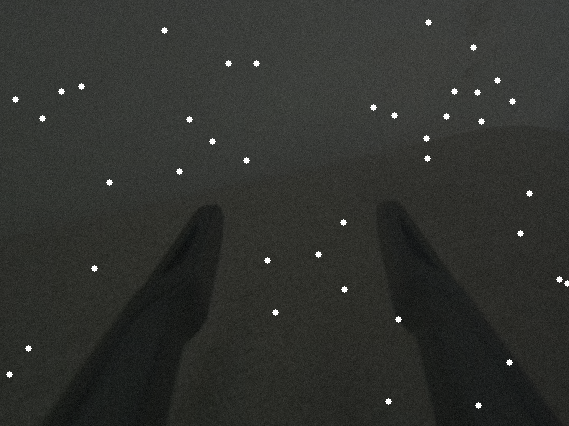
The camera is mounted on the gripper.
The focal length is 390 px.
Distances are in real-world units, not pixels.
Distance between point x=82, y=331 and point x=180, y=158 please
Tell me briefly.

The distance separating point x=82, y=331 and point x=180, y=158 is roughly 29.3cm.

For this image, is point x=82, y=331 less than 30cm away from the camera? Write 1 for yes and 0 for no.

1

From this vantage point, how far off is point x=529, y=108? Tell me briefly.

Looking through the camera, point x=529, y=108 is about 76.3cm away.

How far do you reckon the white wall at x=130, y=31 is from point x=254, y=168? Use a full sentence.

The actual distance between the white wall at x=130, y=31 and point x=254, y=168 is close to 21.0cm.

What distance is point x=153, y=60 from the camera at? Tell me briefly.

The scene depth at point x=153, y=60 is 38.4cm.

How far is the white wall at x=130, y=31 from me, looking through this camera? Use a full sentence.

From the look of it, the white wall at x=130, y=31 is 36.1cm from the camera.

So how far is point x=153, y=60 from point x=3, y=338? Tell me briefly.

Measured in 3D, the distance from point x=153, y=60 to point x=3, y=338 is 29.0cm.

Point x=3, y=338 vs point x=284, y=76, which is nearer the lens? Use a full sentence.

Comparing how far point x=3, y=338 and point x=284, y=76 are from the camera, the nearer is point x=3, y=338.

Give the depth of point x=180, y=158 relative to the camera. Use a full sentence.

Relative to the camera, point x=180, y=158 sits at a depth of 44.9cm.

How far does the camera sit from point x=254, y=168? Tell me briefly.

Point x=254, y=168 appears at a camera distance of 50.6cm.

